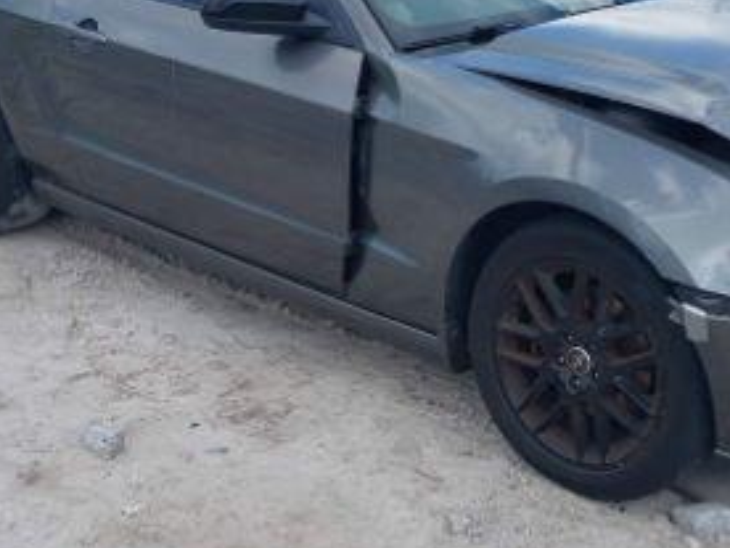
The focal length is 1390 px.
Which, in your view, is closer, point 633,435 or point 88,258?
point 633,435

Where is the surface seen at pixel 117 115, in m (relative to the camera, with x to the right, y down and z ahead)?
(-0.82, -0.53, 4.71)

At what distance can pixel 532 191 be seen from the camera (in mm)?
3446

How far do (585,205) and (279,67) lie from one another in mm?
1185

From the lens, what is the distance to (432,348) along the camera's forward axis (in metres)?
3.89

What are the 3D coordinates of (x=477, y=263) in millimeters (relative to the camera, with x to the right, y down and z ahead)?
(302, -28, 3728)

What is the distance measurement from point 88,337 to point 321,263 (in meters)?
1.04

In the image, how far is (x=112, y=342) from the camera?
470 centimetres

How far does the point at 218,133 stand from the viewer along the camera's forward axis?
4.33 metres

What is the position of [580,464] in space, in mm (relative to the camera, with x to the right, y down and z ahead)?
(551, 486, 3552)

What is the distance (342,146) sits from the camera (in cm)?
394

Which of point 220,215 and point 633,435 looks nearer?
point 633,435

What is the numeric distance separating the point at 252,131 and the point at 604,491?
152cm

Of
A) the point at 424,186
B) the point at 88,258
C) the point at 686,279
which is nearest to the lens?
the point at 686,279

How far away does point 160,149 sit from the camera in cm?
457

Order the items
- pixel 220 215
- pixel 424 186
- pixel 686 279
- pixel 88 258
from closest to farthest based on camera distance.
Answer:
pixel 686 279
pixel 424 186
pixel 220 215
pixel 88 258

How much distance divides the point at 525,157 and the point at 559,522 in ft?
3.04

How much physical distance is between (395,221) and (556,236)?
59 cm

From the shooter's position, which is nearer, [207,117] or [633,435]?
[633,435]

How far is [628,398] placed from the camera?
11.2 ft

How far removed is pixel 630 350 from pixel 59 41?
8.10 ft

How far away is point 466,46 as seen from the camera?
12.8 feet

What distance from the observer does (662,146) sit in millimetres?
3324
